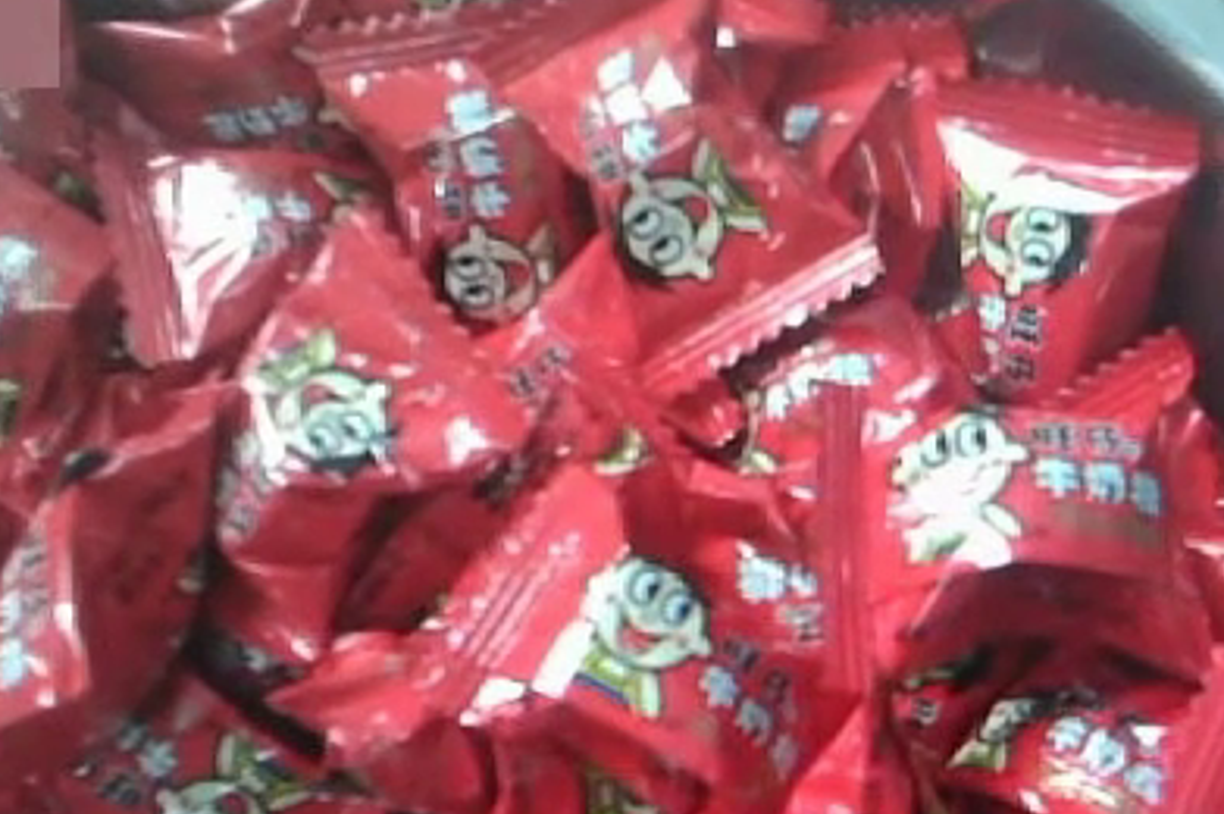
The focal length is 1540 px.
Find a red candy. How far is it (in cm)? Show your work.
Location: (1069, 183)
Edge pixels: (1067, 95), (1067, 380)
Apparent span = 380 - 95 = 285 px
Real span: about 2.9 cm
Depth = focal length * real span / apparent span = 1540 * 2.9 / 285 = 15.7 cm
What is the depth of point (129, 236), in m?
0.17
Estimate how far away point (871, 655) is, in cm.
13.9
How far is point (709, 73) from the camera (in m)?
0.16
